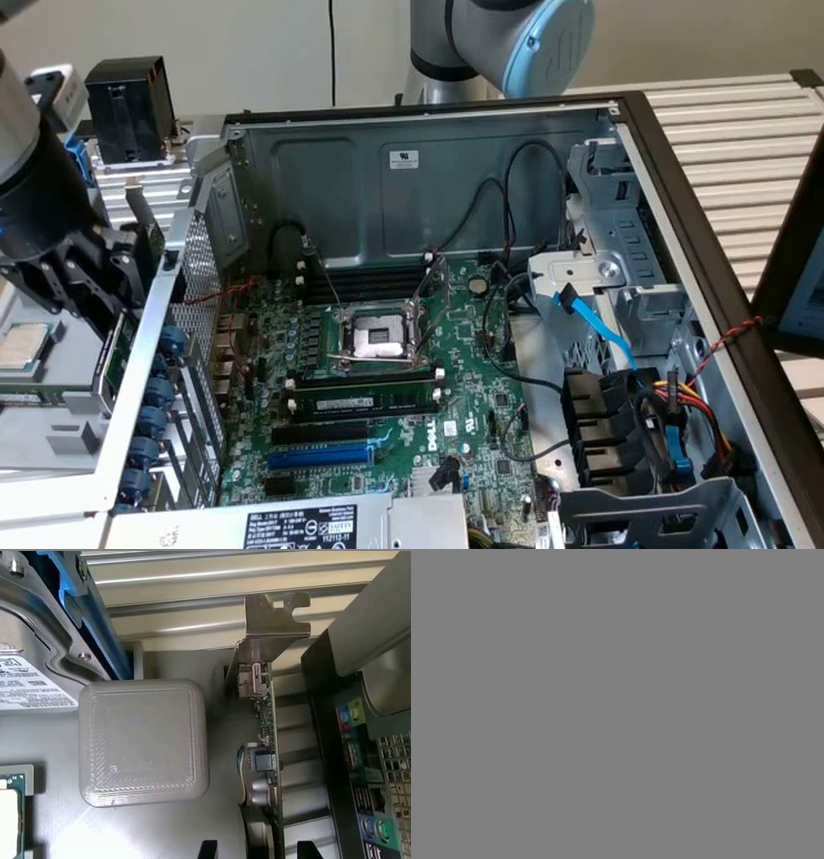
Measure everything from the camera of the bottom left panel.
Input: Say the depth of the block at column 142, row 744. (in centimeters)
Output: Somewhere near 7.1 centimeters.
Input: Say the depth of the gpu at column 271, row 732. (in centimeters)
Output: Somewhere near 13.3 centimeters.
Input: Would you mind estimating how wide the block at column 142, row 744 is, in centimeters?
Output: I'd say 2.8 centimeters.
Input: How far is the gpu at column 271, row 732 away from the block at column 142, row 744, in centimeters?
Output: 7.1 centimeters or so.
